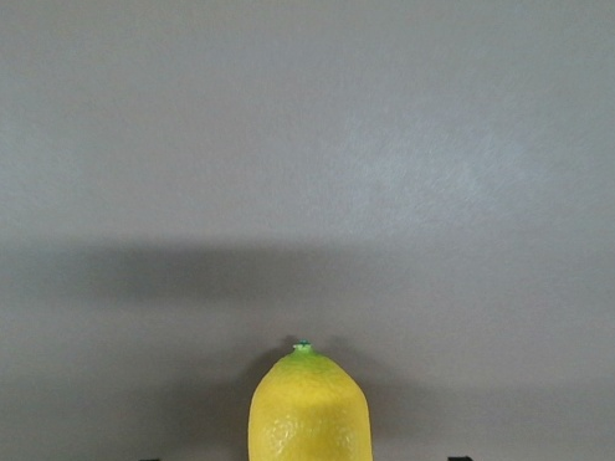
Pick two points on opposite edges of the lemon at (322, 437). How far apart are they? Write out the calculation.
Actual size ≈ 5.5 cm
Edges: (249, 437), (369, 437)
Size in the image = 369 - 249 = 120 px
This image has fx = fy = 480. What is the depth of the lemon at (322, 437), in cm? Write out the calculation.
Depth = focal length · actual size / size in the image = 480 · 5.5 / 120 = 22.0 cm
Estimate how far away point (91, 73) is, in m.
0.234
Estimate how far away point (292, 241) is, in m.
0.246
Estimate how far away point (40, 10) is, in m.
0.230
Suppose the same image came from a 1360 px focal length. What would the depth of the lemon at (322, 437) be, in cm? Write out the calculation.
Depth = focal length · actual size / size in the image = 1360 · 5.5 / 120 = 62.3 cm
